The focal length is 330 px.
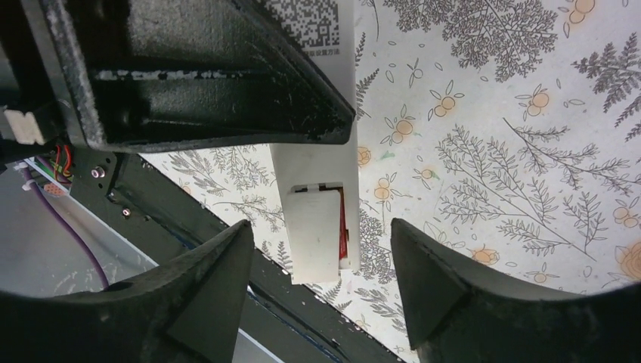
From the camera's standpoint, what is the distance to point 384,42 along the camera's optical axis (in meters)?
0.241

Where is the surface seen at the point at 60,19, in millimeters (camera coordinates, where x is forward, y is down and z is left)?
(77, -39, 62)

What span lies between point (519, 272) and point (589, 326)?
10.92 inches

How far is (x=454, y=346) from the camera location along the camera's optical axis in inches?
3.02

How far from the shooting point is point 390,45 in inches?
9.49

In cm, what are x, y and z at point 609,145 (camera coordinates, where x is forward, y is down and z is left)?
(22.5, -2.8, -19.9)

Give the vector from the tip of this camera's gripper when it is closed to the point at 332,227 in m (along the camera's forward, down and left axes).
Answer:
(0.004, 0.001, -0.005)

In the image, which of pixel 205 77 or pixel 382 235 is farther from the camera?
pixel 382 235

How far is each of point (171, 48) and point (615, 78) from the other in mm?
262

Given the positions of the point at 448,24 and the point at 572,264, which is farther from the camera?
the point at 572,264

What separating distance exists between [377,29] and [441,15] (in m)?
0.044

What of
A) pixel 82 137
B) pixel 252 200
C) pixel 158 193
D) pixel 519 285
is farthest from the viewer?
pixel 158 193

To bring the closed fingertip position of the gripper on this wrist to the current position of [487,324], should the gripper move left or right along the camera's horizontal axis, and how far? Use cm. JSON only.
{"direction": "right", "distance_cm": 3.2}

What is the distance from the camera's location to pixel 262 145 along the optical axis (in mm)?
304

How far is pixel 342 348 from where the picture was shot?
14.64 inches

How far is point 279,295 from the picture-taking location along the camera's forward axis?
1.213ft

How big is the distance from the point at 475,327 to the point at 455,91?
21.1cm

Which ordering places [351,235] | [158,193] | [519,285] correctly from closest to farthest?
1. [519,285]
2. [351,235]
3. [158,193]

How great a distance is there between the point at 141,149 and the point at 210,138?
21mm

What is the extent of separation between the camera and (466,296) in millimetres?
70

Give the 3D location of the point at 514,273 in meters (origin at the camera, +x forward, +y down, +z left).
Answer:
(0.280, 0.076, -0.165)

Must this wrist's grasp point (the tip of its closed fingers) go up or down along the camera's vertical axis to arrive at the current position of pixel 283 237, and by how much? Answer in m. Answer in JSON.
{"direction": "down", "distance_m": 0.036}

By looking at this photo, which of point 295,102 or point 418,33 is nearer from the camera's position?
point 295,102

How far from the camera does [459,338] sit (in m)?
0.074

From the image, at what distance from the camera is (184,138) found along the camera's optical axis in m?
0.105

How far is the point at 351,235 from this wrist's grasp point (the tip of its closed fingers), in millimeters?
19

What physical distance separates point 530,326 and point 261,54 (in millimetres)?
94
